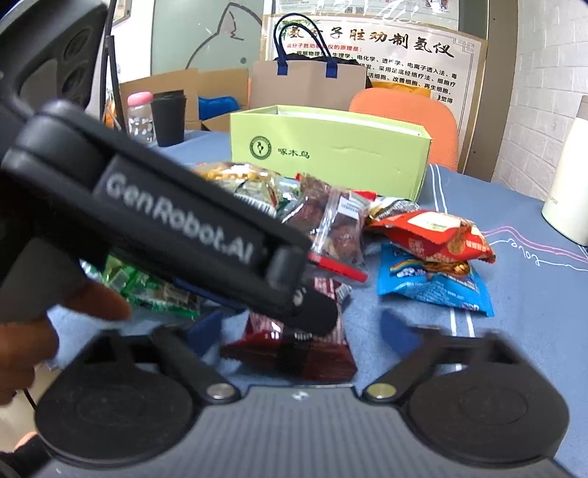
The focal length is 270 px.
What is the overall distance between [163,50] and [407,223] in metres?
1.815

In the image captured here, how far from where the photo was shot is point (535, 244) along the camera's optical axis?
0.923ft

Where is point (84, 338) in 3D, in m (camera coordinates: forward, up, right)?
(0.137, -0.065, -0.151)

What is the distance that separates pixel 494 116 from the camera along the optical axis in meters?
0.843

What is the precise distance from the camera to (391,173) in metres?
0.330

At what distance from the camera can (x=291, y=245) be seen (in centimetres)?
6.1

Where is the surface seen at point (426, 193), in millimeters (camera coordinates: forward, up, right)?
(380, 77, 188)

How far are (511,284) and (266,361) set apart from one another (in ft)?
0.771

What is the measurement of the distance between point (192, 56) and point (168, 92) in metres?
1.044

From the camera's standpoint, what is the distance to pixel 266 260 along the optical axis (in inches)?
2.49

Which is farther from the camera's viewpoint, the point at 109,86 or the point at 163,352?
the point at 109,86

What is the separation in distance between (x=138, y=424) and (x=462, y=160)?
4.207 feet

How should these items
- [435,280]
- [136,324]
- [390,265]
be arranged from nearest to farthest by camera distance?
[136,324] → [435,280] → [390,265]

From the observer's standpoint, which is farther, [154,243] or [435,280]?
[435,280]

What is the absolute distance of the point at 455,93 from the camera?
2.875 ft

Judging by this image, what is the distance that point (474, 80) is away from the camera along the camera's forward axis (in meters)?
0.806

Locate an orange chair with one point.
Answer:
(409, 117)

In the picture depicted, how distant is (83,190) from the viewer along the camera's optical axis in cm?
3.9
